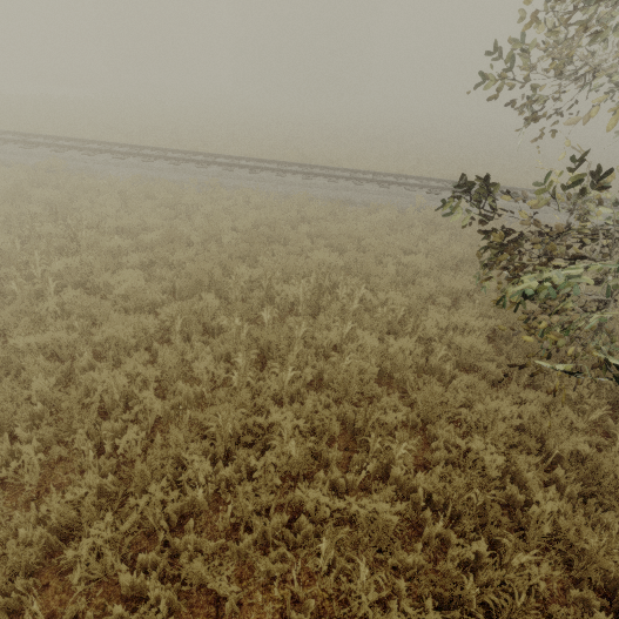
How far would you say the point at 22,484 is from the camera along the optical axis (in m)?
4.17

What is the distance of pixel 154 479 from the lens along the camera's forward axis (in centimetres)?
414

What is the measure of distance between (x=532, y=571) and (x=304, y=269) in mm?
6862

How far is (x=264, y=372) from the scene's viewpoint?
591 centimetres

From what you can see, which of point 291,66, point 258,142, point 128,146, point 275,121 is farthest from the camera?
point 291,66

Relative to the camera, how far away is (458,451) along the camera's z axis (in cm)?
546

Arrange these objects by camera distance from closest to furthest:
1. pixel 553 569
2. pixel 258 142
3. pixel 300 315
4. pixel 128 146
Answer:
pixel 553 569
pixel 300 315
pixel 128 146
pixel 258 142

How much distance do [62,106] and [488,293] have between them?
103 feet

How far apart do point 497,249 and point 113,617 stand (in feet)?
20.9

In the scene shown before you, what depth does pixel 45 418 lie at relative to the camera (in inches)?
185

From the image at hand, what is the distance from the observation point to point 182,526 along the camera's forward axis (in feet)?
13.2

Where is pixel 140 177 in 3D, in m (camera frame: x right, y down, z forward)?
(-6.21, -4.78, 13.82)

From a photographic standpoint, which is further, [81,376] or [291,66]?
[291,66]

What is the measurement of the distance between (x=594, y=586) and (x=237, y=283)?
6.95 metres

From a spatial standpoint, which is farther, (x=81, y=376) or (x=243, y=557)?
(x=81, y=376)

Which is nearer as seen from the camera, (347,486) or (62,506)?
(62,506)

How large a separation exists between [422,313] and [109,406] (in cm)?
614

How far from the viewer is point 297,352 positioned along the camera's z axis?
6558 millimetres

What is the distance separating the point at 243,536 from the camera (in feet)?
12.6
